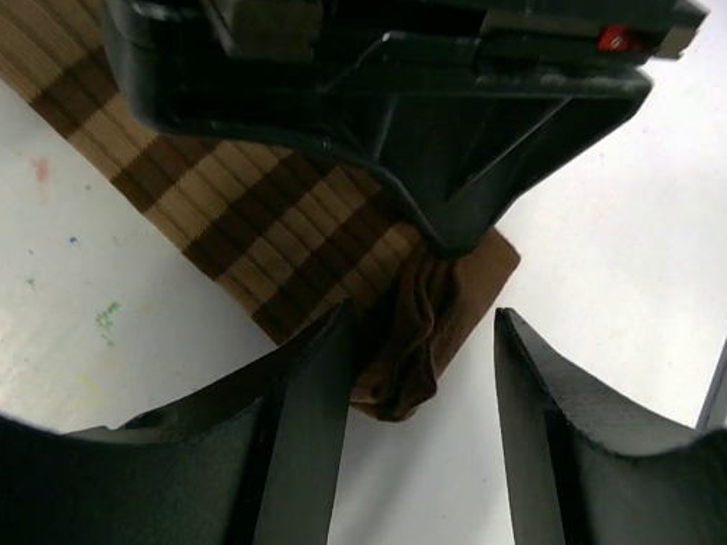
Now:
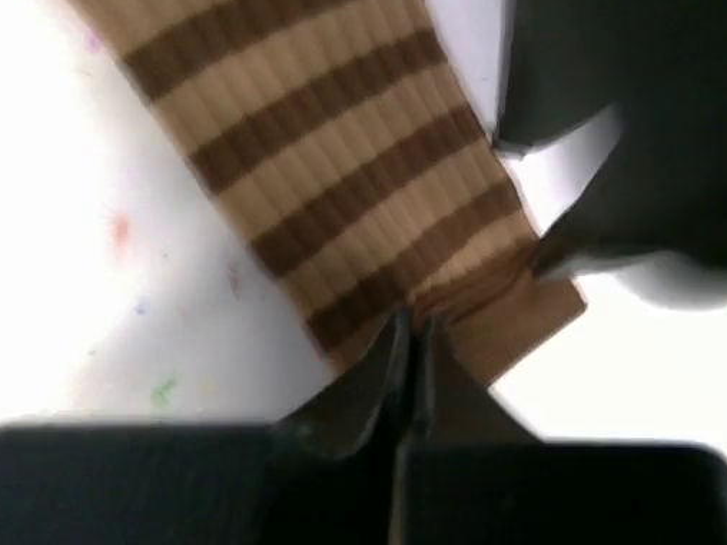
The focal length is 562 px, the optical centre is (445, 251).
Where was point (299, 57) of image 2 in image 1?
hidden
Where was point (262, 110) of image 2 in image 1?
hidden
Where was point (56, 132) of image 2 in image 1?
out of view
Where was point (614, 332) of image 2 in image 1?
[550, 237]
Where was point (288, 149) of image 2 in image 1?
hidden
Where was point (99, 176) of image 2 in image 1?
[14, 121]
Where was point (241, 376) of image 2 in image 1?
[179, 296]
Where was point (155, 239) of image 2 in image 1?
[76, 175]
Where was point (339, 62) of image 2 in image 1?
hidden
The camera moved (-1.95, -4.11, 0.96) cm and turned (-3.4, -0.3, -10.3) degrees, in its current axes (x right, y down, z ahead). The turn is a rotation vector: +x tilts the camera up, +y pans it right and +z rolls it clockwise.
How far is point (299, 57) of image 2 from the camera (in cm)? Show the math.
Same point in image 1: hidden, so can't triangulate
Estimated depth ≈ 14.3 cm
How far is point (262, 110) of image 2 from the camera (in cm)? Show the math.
Same point in image 1: hidden, so can't triangulate
Estimated depth ≈ 13.9 cm
